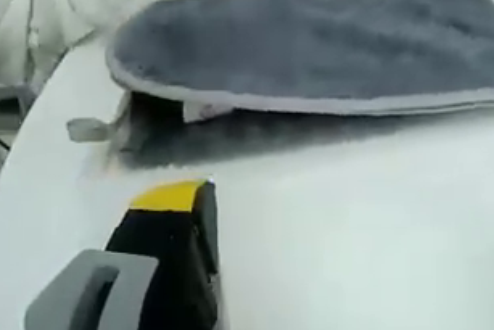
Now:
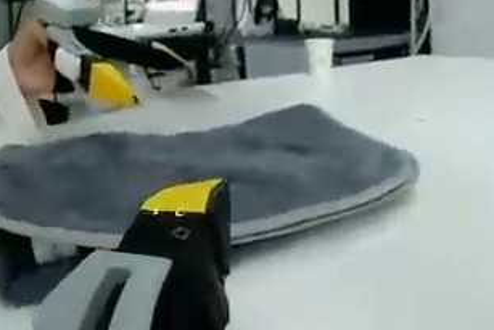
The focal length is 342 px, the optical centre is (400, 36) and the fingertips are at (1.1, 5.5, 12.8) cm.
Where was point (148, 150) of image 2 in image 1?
[309, 7]
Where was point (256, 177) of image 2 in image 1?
[424, 49]
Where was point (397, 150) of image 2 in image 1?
out of view
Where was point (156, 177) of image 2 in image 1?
[323, 38]
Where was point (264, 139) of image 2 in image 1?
[430, 9]
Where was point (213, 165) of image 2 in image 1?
[379, 29]
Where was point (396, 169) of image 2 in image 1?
out of view
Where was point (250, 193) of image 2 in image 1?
[418, 66]
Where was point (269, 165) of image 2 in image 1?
[435, 38]
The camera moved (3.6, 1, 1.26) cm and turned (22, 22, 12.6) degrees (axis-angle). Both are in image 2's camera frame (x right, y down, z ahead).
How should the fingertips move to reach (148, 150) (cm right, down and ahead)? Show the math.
Same point in image 1: (309, 7)
Lens distortion: too large to triangulate
Depth ≈ 21.2 cm
Right of the camera ≈ -20.6 cm
Down from the camera ≈ 9.3 cm
Offset = (right, down, depth) − fingertips = (-20.6, 9.3, 21.2) − (1.1, 5.5, 12.8) = (-21.7, 3.8, 8.4) cm
Between the fingers? no
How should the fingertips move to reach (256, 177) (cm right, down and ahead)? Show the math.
Same point in image 1: (424, 49)
Lens distortion: too large to triangulate
Depth ≈ 19.9 cm
Right of the camera ≈ -9.6 cm
Down from the camera ≈ 9.4 cm
Offset = (right, down, depth) − fingertips = (-9.6, 9.4, 19.9) − (1.1, 5.5, 12.8) = (-10.7, 3.9, 7.1) cm
Between the fingers? no
